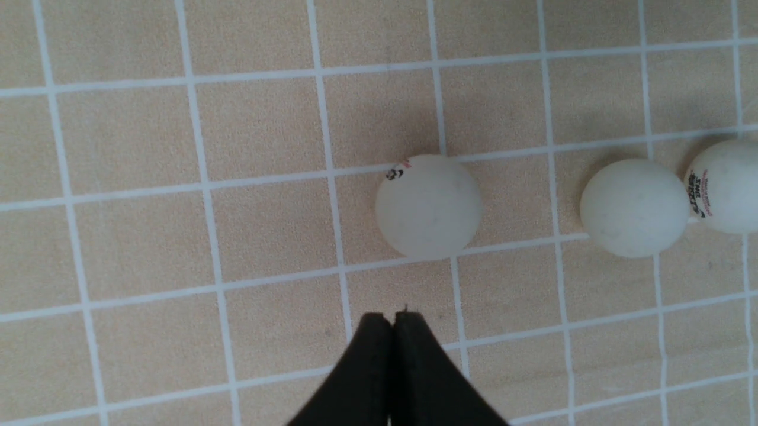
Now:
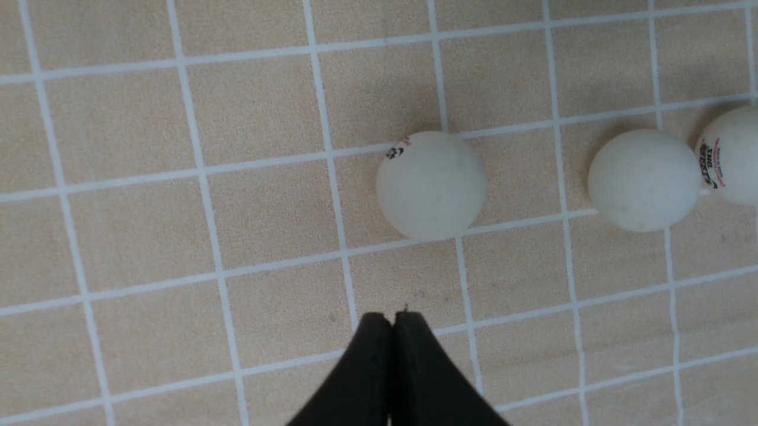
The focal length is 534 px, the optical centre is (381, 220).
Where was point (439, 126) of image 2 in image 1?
[438, 149]
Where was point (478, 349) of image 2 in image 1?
[470, 368]
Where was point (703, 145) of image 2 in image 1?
[692, 176]
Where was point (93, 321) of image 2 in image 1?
[93, 330]
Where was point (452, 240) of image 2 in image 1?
[447, 260]
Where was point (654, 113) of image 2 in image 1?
[645, 143]
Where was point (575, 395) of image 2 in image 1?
[565, 416]
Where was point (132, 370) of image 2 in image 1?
[129, 380]
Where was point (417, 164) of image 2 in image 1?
[415, 185]
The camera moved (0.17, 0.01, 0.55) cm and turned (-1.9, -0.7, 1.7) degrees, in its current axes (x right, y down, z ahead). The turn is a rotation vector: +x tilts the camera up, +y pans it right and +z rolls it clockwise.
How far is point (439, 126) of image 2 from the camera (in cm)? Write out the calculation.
Match in image 1: (438, 149)
Lens distortion: small
With the camera's turn undone = (438, 149) rotated by (1.9, 0.7, -1.7) degrees = (443, 129)
Disparity in x = 443 - 439 = 4 px, too small to triangulate
Depth ≈ 21.1 cm
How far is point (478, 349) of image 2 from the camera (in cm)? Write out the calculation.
Match in image 1: (470, 368)
Lens distortion: small
With the camera's turn undone = (470, 368) rotated by (1.9, 0.7, -1.7) degrees = (480, 347)
Disparity in x = 480 - 478 = 2 px, too small to triangulate
Depth ≈ 22.3 cm
